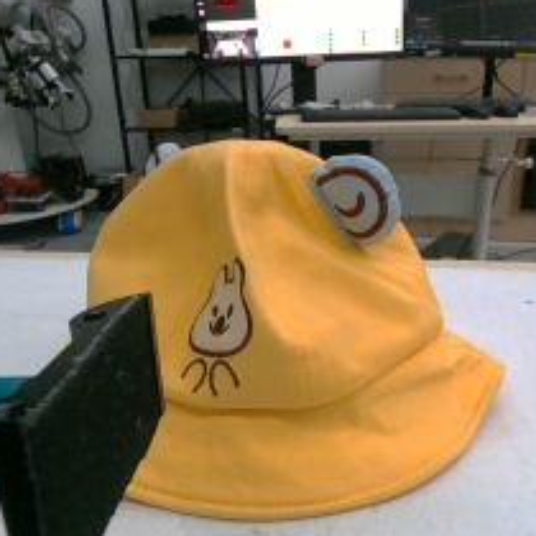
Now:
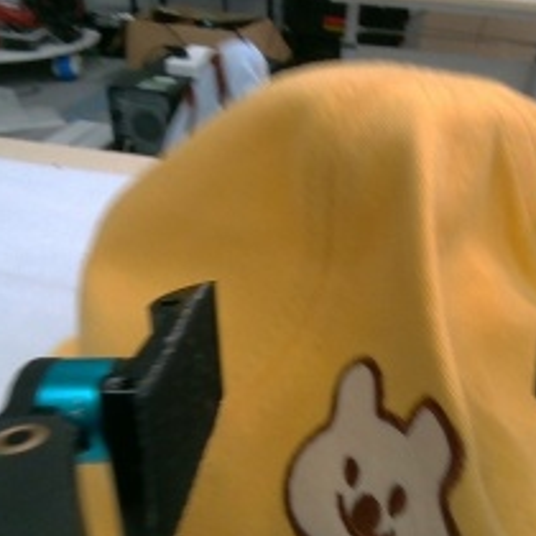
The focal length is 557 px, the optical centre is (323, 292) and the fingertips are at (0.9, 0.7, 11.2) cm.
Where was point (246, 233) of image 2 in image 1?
[168, 225]
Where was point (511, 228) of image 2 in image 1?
[295, 206]
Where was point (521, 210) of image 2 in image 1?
[297, 197]
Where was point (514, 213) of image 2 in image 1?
[294, 198]
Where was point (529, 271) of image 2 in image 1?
[311, 228]
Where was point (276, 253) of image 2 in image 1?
[183, 232]
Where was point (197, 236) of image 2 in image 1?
[145, 233]
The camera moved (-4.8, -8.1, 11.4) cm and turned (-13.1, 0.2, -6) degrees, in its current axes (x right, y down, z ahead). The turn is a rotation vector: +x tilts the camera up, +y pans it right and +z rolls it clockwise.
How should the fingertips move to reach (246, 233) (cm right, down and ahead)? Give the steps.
Same point in image 1: (168, 225)
Lens distortion: small
Corrected for the turn = (168, 225) rotated by (13.1, -0.2, 6) degrees = (172, 72)
Shift in y = 72 - 233 = -161 px
Pixels from centre = 72 - 292 = -220 px
Depth = (focal length * move down - pixels from centre * move ahead) / shift = (557 * (-8.1) - (-220) * 11.4) / (-161) = (-4511.7 - (-2508)) / (-161) = -2003.7 / (-161) = 12.4 cm
Right of the camera = (x - centre x) * depth / focal length = (246 - 323) * 12.4 / 557 = -1.7 cm
Down from the camera = (y - centre y) * depth / focal length = (233 - 292) * 12.4 / 557 = -1.3 cm
Offset = (right, down, depth) - fingertips = (-1.7, -1.3, 12.4) - (0.9, 0.7, 11.2) = (-2.6, -2.0, 1.2) cm
Between the fingers? no
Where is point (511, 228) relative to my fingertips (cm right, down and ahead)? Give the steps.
Same point in image 1: (295, 206)
Lens distortion: small
Corrected for the turn = (295, 206) rotated by (13.1, -0.2, 6) degrees = (308, 66)
Shift in x = 308 - 511 = -203 px
Pixels from centre = 308 - 323 = -15 px
Depth = (focal length * move right - pixels from centre * move ahead) / shift = (557 * (-4.8) - (-15) * 11.4) / (-203) = (-2673.6 - (-171)) / (-203) = -2502.6 / (-203) = 12.3 cm
Right of the camera = (x - centre x) * depth / focal length = (511 - 323) * 12.3 / 557 = 4.2 cm
Down from the camera = (y - centre y) * depth / focal length = (228 - 292) * 12.3 / 557 = -1.4 cm
Offset = (right, down, depth) - fingertips = (4.2, -1.4, 12.3) - (0.9, 0.7, 11.2) = (3.3, -2.1, 1.1) cm
Between the fingers? no
